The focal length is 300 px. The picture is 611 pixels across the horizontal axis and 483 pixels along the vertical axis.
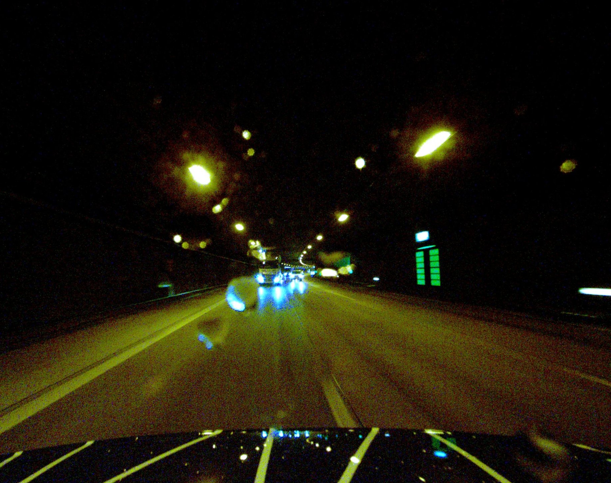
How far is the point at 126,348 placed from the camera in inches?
252

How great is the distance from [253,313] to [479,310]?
869cm

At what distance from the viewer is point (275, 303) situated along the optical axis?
1550 centimetres

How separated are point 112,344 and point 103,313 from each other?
5.24 metres

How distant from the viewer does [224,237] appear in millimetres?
26533

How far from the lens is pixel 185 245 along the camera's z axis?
22462 mm

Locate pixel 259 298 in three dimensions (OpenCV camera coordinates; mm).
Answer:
(-2966, 3639, 19257)

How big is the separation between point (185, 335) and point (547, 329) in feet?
31.0

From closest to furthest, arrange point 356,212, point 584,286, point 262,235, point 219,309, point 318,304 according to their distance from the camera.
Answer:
1. point 584,286
2. point 219,309
3. point 318,304
4. point 356,212
5. point 262,235

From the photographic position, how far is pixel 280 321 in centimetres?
1004

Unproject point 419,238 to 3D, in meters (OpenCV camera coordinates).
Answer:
(7.22, -0.13, 20.50)

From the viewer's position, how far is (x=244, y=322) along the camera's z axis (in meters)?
9.69

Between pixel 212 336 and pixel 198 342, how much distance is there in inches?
26.7

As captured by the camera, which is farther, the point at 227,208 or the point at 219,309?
the point at 227,208

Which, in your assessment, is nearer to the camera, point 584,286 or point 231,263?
point 584,286

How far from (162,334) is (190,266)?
634 inches

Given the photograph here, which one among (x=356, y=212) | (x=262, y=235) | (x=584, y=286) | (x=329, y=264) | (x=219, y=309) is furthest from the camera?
(x=329, y=264)

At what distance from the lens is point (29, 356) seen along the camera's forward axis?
18.6ft

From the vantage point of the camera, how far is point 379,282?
28.6 meters

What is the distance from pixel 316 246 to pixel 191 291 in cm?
2572

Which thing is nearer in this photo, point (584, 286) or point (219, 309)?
point (584, 286)

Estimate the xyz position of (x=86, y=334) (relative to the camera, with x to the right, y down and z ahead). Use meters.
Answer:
(-6.39, 2.66, 8.00)

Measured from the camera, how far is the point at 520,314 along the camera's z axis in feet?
35.6
